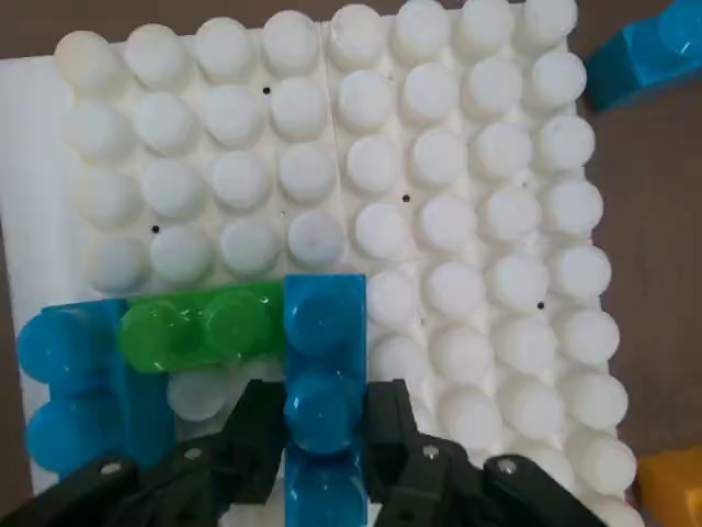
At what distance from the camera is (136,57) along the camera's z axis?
0.192 metres

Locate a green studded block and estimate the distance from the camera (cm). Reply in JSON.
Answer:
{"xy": [201, 327], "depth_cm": 16.3}

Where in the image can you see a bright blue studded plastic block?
(325, 373)

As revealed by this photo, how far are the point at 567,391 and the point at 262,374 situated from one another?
14.9cm

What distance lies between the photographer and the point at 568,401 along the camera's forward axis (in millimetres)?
207

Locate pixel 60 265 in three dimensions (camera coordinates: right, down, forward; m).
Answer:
(-0.148, -0.001, 0.212)

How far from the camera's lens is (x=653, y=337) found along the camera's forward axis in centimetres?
24.3

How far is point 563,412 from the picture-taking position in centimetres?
20.4

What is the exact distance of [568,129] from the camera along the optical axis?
0.202 meters

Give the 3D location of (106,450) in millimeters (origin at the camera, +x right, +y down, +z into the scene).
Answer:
(-91, 67, 154)

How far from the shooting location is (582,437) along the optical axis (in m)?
0.206

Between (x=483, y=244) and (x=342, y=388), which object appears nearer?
(x=342, y=388)

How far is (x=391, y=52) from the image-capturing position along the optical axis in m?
0.209

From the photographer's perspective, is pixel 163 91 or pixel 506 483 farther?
pixel 163 91

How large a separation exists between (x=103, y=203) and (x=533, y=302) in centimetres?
20.8

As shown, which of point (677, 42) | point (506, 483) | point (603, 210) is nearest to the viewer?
point (506, 483)

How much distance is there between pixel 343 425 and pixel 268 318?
55 millimetres

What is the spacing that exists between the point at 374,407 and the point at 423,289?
88mm

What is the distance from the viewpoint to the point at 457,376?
200mm
